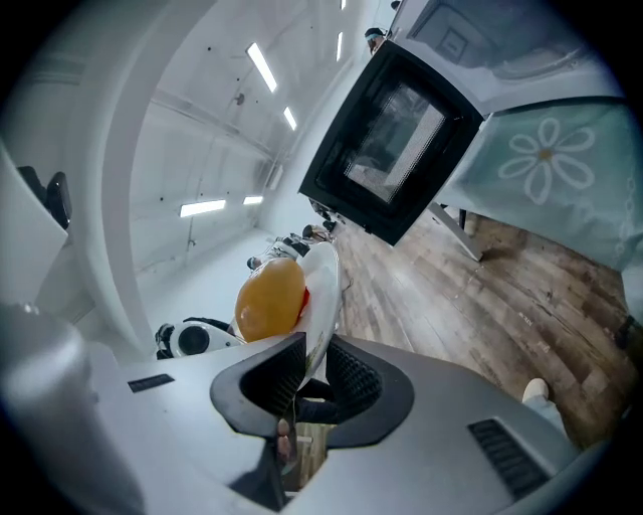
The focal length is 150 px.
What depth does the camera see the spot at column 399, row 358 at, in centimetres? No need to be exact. The spot at column 399, row 358 is at a depth of 7 cm.
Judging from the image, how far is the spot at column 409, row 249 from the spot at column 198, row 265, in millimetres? The real-world distance between the spot at column 409, row 249 and the spot at column 198, row 265 is approximately 3784 mm.
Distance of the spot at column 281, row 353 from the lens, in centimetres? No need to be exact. The spot at column 281, row 353 is at a depth of 8 cm.
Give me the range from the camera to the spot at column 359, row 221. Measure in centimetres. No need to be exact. The spot at column 359, row 221 has a depth from the camera of 29 cm.
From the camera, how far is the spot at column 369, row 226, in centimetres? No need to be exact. Relative to the camera, the spot at column 369, row 226 sits at a depth of 29 cm.
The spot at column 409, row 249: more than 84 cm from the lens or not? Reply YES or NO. YES
